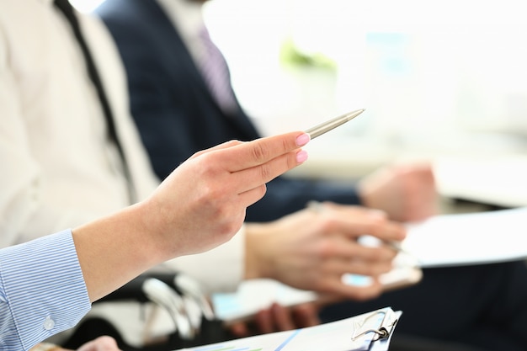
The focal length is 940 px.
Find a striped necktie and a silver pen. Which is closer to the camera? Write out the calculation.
Striped necktie: pixel (216, 73), depth: about 189.3 cm
Silver pen: pixel (332, 124), depth: about 84.7 cm
Compare the depths: 84.7 < 189.3
Answer: silver pen
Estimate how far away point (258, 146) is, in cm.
78.7
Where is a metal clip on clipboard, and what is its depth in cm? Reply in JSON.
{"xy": [374, 327], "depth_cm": 77.3}
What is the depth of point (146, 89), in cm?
156.6
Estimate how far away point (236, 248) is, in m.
1.239
